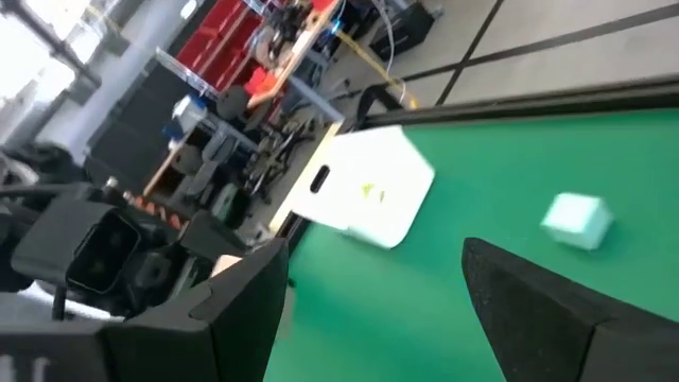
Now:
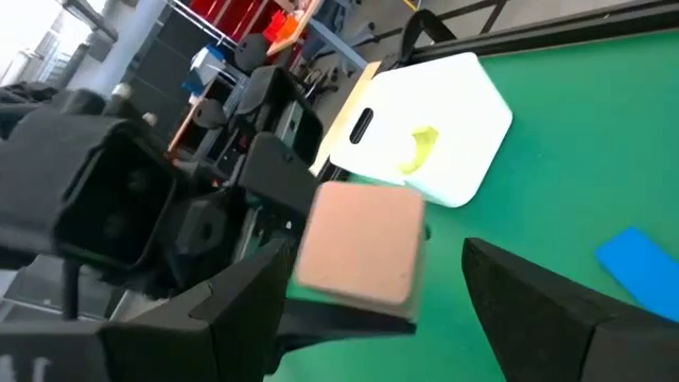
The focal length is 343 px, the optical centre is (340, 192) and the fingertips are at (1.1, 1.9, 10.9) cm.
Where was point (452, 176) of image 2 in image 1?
[386, 221]
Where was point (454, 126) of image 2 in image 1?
[390, 182]
